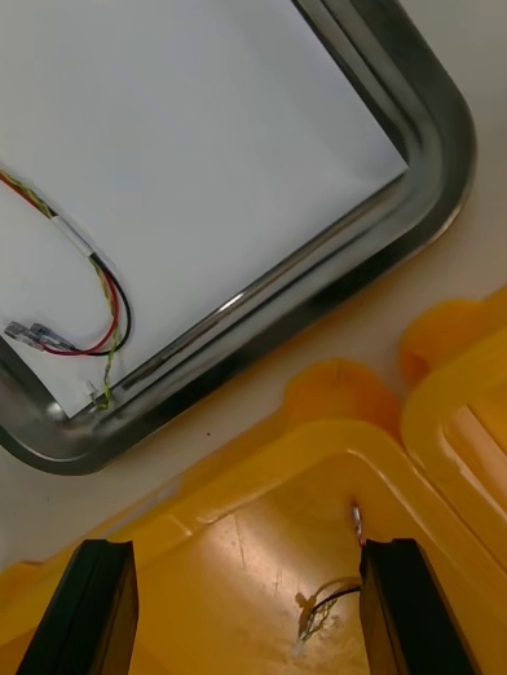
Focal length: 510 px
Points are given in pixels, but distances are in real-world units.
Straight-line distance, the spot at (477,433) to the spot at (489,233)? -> 9.3 centimetres
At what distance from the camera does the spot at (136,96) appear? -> 21.1 centimetres
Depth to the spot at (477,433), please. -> 24.1 centimetres
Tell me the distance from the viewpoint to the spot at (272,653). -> 33.2 centimetres
